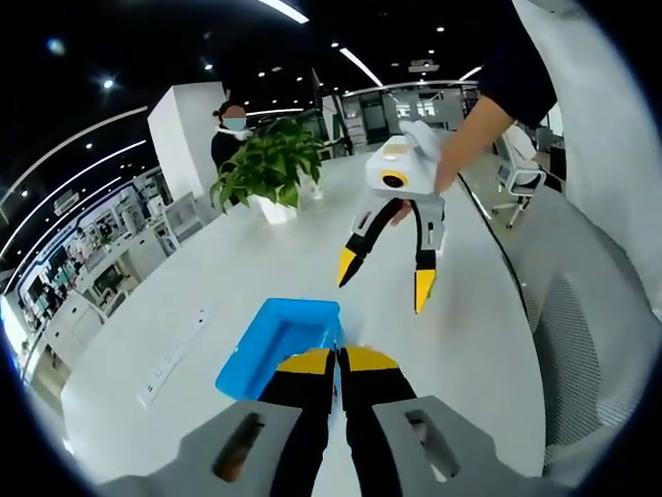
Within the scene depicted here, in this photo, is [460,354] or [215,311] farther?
[215,311]

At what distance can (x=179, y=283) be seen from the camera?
0.556 m

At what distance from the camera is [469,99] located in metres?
3.976

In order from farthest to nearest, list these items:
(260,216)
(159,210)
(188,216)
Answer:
(159,210) > (188,216) > (260,216)

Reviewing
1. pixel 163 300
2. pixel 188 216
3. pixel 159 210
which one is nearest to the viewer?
pixel 163 300

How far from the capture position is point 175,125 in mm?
2080

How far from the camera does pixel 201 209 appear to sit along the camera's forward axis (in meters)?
2.693

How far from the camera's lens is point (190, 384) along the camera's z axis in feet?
0.819

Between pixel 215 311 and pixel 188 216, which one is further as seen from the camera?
pixel 188 216

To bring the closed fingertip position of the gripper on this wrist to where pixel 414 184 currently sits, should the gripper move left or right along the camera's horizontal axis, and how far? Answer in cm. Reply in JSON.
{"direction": "right", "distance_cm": 7.7}

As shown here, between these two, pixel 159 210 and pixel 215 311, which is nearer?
pixel 215 311

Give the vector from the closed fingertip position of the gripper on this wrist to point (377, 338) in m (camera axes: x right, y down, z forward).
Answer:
(0.054, 0.063, 0.164)

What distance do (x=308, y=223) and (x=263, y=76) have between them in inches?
168.05

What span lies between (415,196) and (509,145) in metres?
1.815

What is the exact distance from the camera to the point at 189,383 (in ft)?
0.823

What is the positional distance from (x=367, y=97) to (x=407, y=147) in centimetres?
598.8

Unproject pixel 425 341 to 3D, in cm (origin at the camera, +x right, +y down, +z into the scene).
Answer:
(11.9, 12.1, 25.3)

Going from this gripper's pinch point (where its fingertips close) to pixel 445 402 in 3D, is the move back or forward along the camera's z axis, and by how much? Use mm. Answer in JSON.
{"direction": "forward", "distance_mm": 59}

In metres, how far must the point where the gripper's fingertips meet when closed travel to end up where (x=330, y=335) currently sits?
0.155

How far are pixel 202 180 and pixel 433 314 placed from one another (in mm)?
3176

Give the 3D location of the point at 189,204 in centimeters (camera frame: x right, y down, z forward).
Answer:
(-168.7, -52.0, 209.0)

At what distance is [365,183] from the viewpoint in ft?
2.956

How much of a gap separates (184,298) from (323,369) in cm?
56.2

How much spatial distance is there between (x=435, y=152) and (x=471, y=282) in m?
0.233

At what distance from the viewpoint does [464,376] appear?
0.192 meters

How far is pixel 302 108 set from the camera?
15.230ft

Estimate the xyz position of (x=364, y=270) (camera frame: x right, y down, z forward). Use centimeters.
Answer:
(5.5, 4.0, 41.2)
